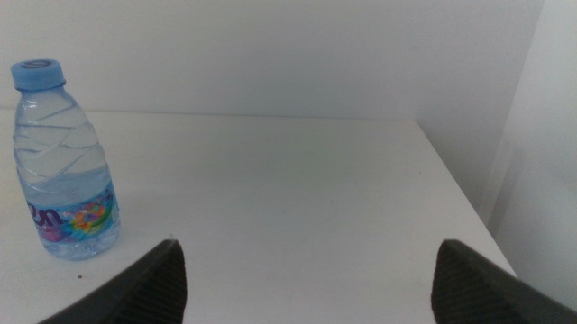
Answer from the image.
Distance between end-effector fingertips and the bottle? Use cm. Roughly is fine. Digits only.
Answer: 26
